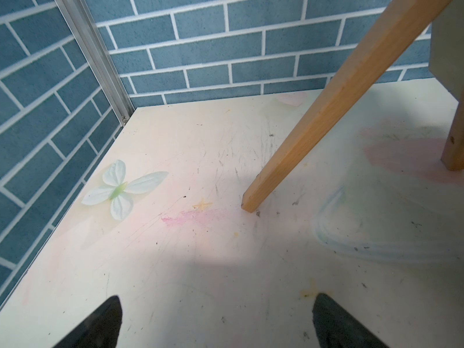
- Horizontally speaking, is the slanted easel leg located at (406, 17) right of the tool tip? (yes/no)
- Yes.
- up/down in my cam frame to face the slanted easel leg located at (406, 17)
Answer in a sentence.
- Nudge it up.
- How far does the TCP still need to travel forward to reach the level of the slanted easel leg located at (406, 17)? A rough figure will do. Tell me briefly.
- 4cm.
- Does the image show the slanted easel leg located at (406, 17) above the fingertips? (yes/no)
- Yes.
